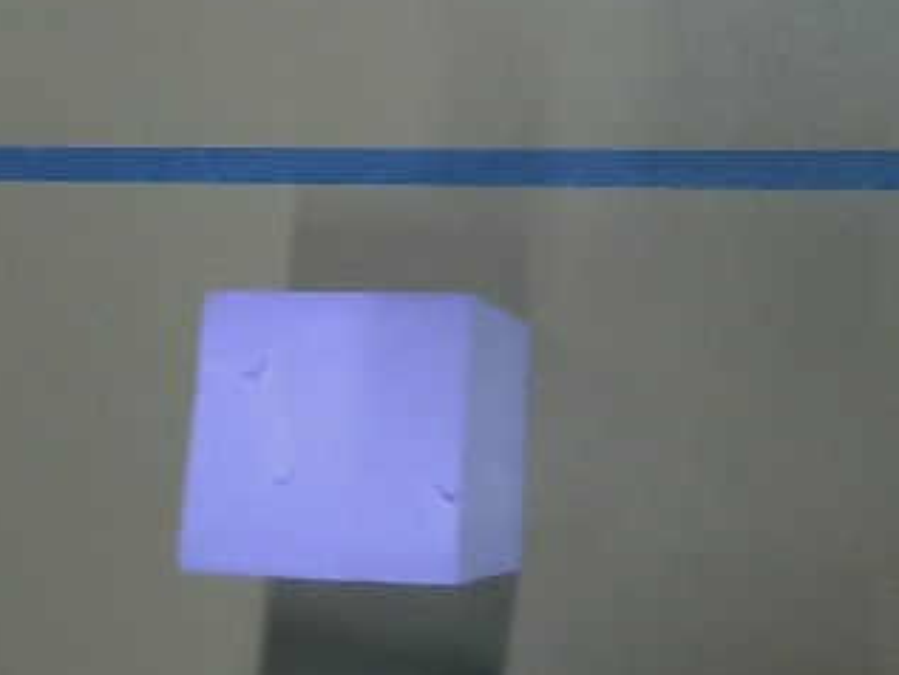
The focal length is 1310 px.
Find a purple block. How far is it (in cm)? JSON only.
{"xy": [355, 438], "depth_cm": 28.5}
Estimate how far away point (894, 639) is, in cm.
31.8
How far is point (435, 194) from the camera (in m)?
0.357
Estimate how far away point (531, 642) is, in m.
0.331
